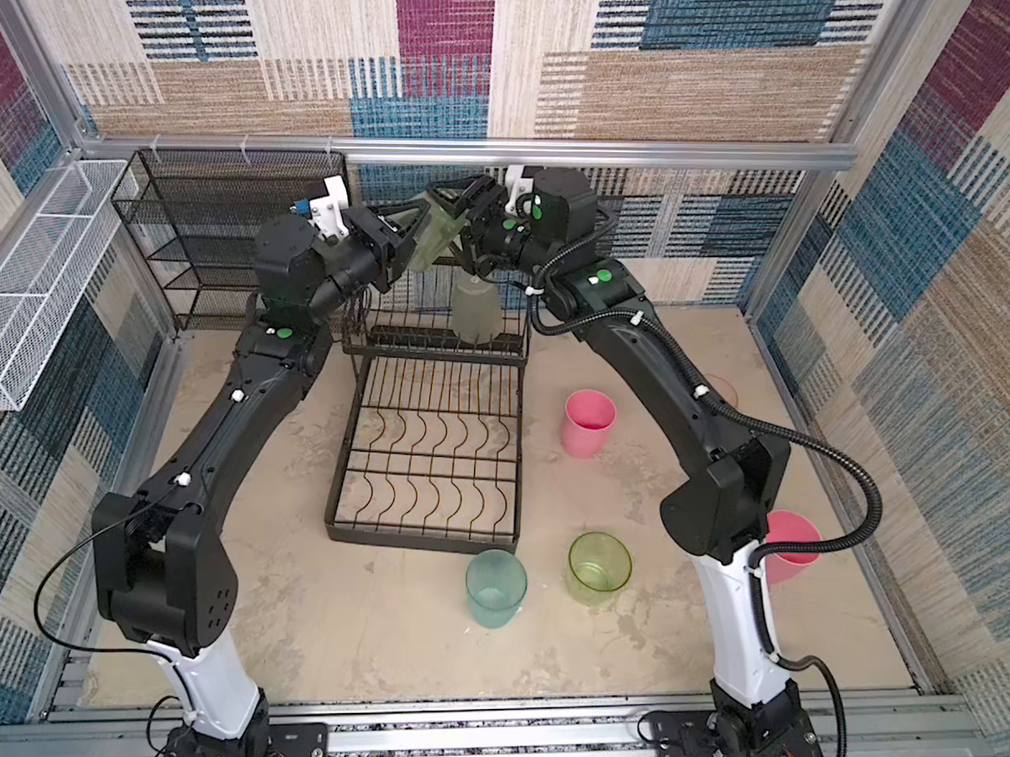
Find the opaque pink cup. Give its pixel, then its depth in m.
(587, 427), 0.934 m
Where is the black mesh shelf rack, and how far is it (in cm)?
(188, 219), 108.5 cm
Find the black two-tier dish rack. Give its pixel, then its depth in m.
(430, 444), 1.015 m
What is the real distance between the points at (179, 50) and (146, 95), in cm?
9.6
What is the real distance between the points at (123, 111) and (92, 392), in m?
0.45
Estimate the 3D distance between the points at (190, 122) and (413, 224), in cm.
48.9
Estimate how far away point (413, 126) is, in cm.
96.3
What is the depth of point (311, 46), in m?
0.86
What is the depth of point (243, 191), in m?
1.04
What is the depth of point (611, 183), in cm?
106.1
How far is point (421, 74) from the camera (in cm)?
89.4
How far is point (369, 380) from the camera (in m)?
1.10
